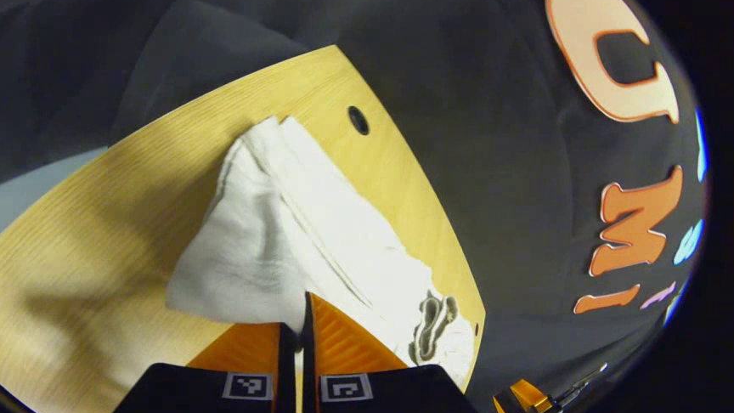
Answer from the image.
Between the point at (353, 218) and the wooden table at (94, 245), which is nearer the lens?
The wooden table at (94, 245).
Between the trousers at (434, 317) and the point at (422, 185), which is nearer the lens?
The trousers at (434, 317).
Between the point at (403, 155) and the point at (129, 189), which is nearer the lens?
The point at (129, 189).
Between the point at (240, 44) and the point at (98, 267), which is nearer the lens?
The point at (98, 267).
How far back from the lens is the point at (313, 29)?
0.429 meters.
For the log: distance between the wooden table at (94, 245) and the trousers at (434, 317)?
0.481 meters.
